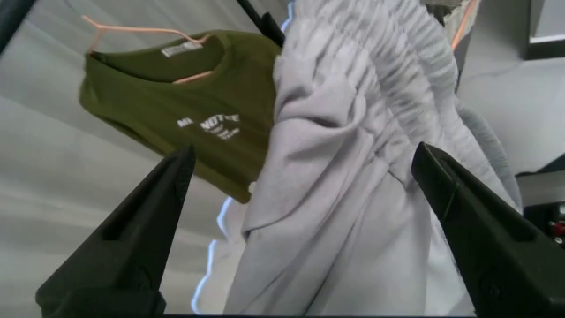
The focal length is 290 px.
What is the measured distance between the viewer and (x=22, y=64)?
0.788m

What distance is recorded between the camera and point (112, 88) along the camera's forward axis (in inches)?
18.17

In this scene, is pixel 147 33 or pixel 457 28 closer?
pixel 457 28

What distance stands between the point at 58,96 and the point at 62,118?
0.068 metres

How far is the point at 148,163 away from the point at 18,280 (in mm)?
517

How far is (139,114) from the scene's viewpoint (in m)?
0.507

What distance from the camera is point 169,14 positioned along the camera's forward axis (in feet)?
3.825

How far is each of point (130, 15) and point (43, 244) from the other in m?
0.821

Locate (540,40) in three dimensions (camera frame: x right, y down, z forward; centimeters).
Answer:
(97.4, -45.3, 105.6)

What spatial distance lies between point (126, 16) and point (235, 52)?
0.796 m

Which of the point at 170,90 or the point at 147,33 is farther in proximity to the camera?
the point at 147,33

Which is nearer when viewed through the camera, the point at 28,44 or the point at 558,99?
the point at 28,44

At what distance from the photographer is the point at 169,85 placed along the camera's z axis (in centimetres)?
48.4

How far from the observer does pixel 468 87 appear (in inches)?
45.05

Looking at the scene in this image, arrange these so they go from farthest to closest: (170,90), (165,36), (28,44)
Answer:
(165,36) > (28,44) > (170,90)

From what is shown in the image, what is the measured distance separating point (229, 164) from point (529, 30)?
49.91 inches

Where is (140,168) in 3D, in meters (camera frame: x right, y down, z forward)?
(-0.548, 0.029, 1.116)

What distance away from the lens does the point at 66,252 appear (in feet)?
3.020

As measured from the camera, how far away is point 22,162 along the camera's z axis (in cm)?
81.3

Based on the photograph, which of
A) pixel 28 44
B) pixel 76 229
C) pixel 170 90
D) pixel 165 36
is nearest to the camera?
pixel 170 90

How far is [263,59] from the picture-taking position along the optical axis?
1.604ft

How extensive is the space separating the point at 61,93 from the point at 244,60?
740 mm

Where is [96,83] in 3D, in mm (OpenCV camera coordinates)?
(-292, -123, 449)
